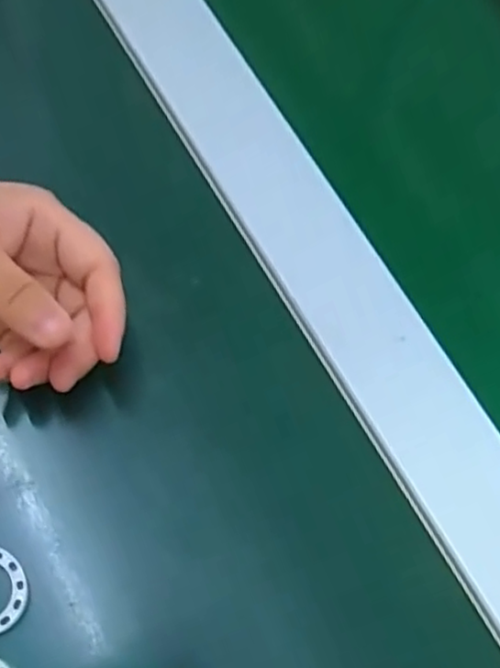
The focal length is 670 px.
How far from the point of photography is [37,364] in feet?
0.884

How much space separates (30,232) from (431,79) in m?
0.834

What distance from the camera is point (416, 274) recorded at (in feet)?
3.727

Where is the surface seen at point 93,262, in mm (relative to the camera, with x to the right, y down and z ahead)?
(-64, -26, 273)

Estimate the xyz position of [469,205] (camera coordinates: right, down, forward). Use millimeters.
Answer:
(292, -161, 1069)

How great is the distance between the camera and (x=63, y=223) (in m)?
0.279

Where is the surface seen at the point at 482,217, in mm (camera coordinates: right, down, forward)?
(311, -146, 1071)

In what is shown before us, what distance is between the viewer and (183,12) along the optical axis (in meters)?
0.623

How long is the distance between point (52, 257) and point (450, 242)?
0.932 m

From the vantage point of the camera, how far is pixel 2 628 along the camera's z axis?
0.233 metres

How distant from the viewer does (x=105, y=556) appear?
0.543 metres

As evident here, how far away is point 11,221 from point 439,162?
90.2 centimetres

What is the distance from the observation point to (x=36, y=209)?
10.81 inches

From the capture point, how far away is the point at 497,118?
1.016 m

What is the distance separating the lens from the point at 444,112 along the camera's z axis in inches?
40.23

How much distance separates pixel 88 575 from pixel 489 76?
78.7 cm
